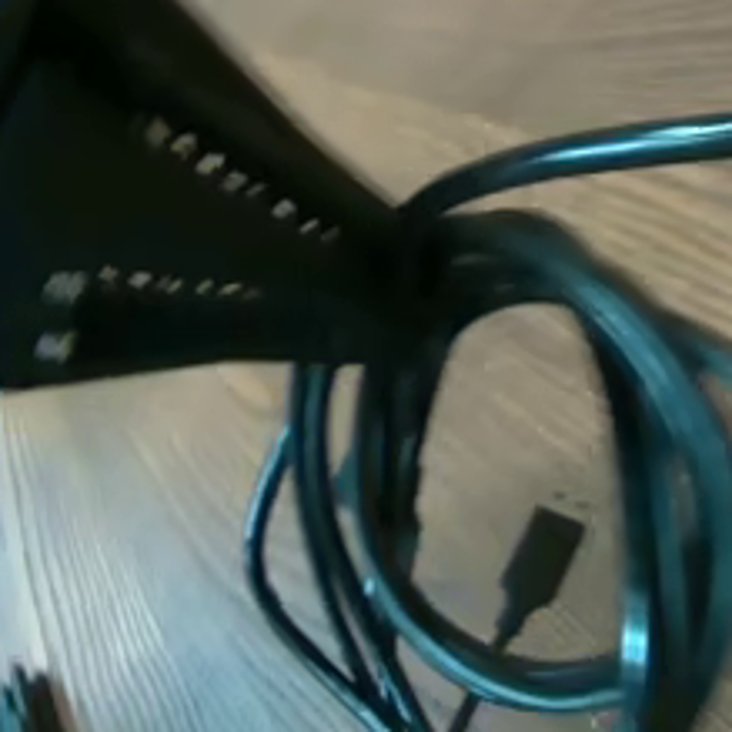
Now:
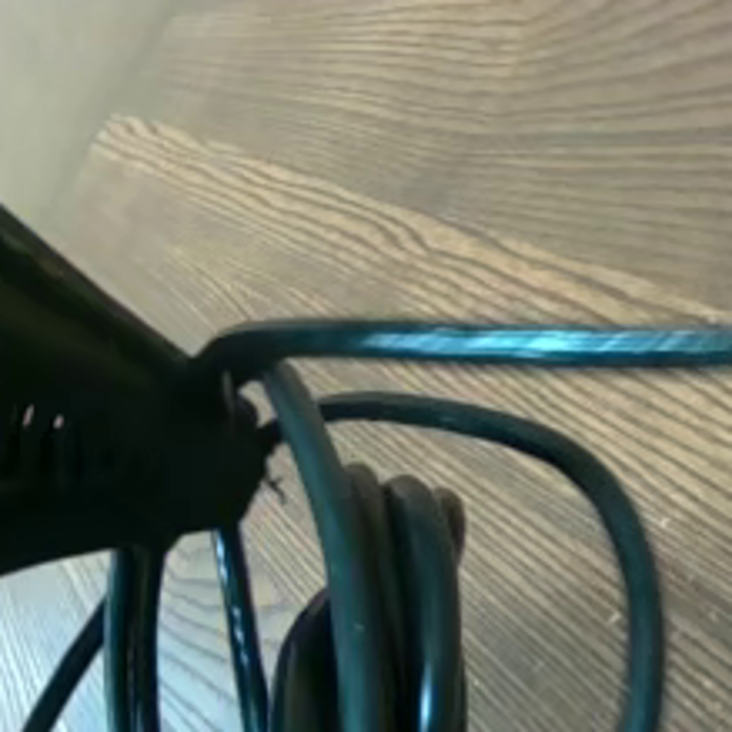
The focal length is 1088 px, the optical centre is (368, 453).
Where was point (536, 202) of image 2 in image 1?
[606, 104]
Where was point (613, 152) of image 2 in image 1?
[682, 51]
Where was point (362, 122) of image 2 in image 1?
[440, 37]
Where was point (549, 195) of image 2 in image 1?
[619, 96]
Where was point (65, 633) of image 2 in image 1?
[153, 529]
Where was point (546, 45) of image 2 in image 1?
out of view
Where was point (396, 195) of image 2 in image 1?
[471, 106]
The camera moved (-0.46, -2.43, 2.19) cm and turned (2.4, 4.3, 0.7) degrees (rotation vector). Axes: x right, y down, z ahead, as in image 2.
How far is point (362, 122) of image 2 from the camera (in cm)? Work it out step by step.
Same point in image 1: (440, 37)
Lens distortion: small
Corrected for the turn = (440, 37) rotated by (-2.4, -4.3, -0.7) degrees = (353, 89)
Parallax in y = 89 - 122 = -33 px
Pixels from centre = 89 - 453 = -364 px
Depth = (focal length * move down - pixels from centre * move ahead) / parallax = (1088 * (-2.43) - (-364) * 2.19) / (-33) = (-2643.84 - (-797.16)) / (-33) = -1846.68 / (-33) = 56.0 cm
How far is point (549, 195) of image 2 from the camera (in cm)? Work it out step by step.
Same point in image 1: (619, 96)
Lens distortion: small
Corrected for the turn = (619, 96) rotated by (-2.4, -4.3, -0.7) degrees = (528, 148)
Parallax in y = 148 - 195 = -47 px
Pixels from centre = 148 - 453 = -305 px
Depth = (focal length * move down - pixels from centre * move ahead) / parallax = (1088 * (-2.43) - (-305) * 2.19) / (-47) = (-2643.84 - (-667.95)) / (-47) = -1975.89 / (-47) = 42.0 cm
